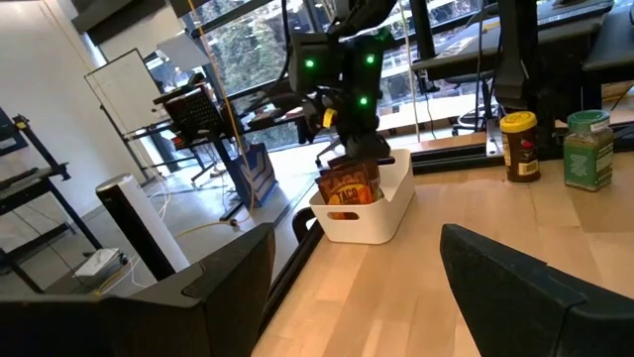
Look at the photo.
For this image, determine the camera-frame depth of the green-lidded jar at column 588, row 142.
427 millimeters
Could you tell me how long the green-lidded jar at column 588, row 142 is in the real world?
111 millimeters
